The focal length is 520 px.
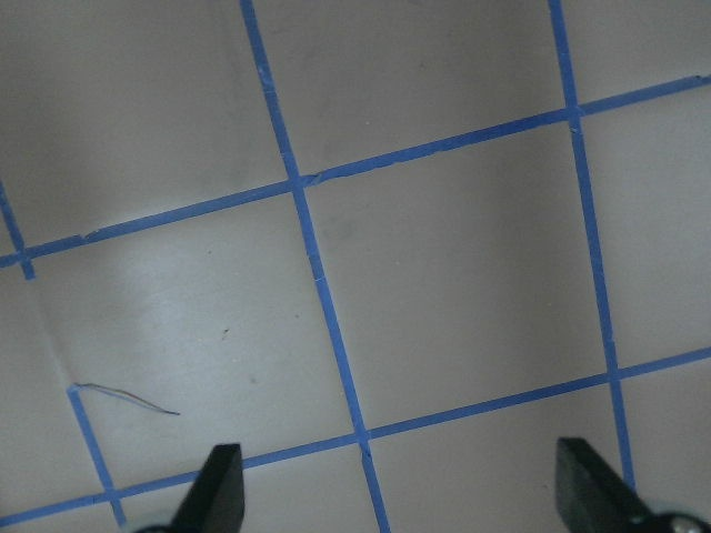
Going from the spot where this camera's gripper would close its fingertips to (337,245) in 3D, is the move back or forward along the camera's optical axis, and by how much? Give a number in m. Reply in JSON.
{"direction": "forward", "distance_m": 0.290}

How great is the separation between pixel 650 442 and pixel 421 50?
41.8cm

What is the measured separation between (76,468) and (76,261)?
7.90 inches

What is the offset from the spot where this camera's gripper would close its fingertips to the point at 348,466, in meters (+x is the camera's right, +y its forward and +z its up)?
(-0.021, 0.332, -0.133)

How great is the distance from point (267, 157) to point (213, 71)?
80 millimetres

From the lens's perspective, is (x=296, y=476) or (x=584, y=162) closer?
(x=584, y=162)

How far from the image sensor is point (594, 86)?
1.399 ft

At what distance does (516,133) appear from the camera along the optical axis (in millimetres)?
433

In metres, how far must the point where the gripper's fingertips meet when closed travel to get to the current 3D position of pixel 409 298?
0.30

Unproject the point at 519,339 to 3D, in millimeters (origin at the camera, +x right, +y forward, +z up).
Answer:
(146, 469, -66)

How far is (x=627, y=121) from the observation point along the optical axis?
1.419 feet

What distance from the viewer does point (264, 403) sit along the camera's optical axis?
478mm

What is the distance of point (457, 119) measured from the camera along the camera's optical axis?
1.412ft

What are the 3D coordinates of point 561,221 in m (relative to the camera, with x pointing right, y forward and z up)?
(0.177, 0.448, 0.039)

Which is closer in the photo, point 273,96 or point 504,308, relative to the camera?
point 273,96

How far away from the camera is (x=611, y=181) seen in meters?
0.44

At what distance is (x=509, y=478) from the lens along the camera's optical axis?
1.628 feet

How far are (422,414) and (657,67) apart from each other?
1.183 ft

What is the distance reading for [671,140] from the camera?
0.44 metres

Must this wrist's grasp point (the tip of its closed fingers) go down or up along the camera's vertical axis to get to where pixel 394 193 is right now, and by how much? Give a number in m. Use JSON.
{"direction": "up", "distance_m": 0.120}

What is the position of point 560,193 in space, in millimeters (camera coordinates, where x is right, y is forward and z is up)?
(174, 444, 63)

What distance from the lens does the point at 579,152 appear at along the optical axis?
437 millimetres

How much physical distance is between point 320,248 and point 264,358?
11.4 centimetres

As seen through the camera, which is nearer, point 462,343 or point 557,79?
point 557,79

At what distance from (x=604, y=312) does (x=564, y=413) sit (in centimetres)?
10.2
